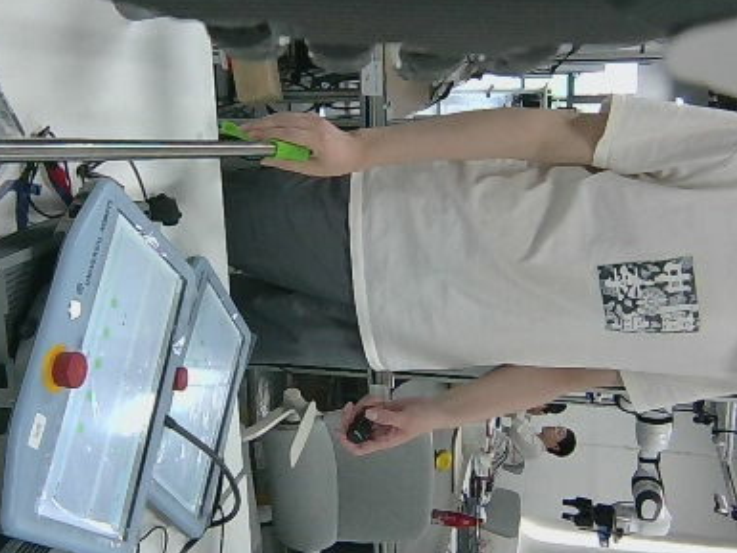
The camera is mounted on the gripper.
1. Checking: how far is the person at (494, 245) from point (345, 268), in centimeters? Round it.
My estimate is 21 centimeters.
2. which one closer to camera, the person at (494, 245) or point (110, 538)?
Point (110, 538), I think.
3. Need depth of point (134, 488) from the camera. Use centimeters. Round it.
I'd estimate 83 centimeters.
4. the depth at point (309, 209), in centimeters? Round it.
Roughly 122 centimeters from the viewpoint.
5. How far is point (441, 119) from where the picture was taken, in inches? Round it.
I'd estimate 43 inches.
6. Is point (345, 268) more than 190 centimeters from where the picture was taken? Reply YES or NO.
NO
